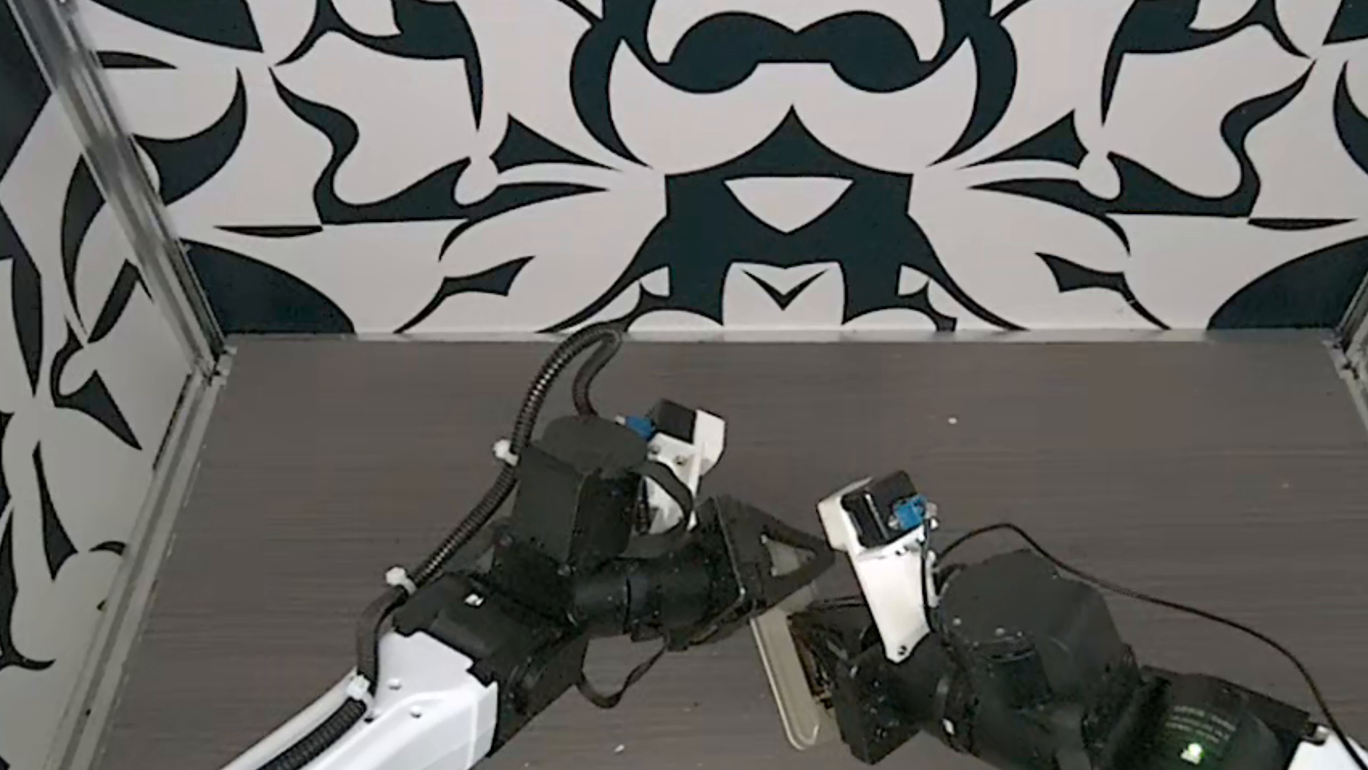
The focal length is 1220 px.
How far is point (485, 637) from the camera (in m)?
0.592
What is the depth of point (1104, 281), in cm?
124.1
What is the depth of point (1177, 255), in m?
1.207
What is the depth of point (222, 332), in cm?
127.5
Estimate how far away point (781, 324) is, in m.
1.264
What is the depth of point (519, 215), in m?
1.166
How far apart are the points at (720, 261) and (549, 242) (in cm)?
16.8
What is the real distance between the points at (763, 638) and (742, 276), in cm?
57.1
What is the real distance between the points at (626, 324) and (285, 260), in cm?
34.2
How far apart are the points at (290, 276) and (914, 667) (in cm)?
84.6
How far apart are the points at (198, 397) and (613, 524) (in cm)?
78.7
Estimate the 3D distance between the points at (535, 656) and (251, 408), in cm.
73.9
